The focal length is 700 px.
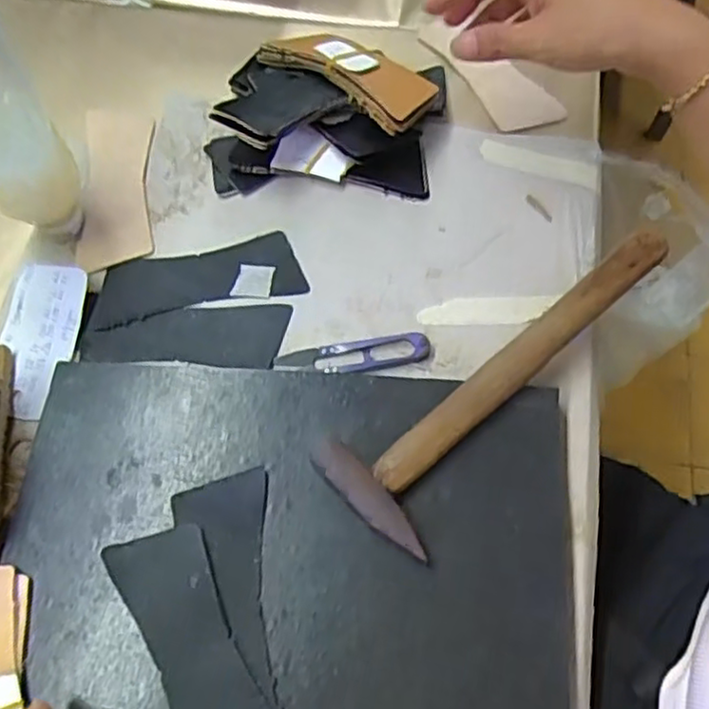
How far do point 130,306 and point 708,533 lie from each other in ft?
1.311

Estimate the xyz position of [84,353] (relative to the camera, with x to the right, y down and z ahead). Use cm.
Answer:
(-17.4, -0.1, 44.9)

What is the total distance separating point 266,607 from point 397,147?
31.1cm

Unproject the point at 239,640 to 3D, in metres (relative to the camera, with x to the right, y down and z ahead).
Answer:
(-0.059, 0.147, 0.359)

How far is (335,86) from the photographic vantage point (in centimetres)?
50.0

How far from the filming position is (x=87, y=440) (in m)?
0.409

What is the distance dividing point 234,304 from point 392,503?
0.176m

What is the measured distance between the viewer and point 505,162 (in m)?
0.507

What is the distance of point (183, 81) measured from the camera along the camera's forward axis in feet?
1.785

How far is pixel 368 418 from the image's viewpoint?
1.329 feet

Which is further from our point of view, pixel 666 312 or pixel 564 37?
pixel 666 312

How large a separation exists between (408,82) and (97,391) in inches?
11.97

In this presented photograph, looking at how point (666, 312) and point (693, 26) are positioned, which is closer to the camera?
point (693, 26)

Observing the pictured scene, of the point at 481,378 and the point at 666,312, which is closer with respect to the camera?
the point at 481,378

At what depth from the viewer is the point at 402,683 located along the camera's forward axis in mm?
354

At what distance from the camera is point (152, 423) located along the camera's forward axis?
0.409m

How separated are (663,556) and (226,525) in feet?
0.936

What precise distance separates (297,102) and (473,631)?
14.13 inches

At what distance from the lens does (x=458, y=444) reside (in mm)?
391

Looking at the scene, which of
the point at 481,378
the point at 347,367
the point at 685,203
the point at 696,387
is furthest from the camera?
the point at 696,387

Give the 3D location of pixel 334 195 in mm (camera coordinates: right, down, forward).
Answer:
(-15, -114, 499)

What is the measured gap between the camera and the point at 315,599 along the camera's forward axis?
0.369 meters

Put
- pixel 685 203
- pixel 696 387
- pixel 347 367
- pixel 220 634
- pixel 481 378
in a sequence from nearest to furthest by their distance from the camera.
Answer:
pixel 220 634
pixel 481 378
pixel 347 367
pixel 685 203
pixel 696 387
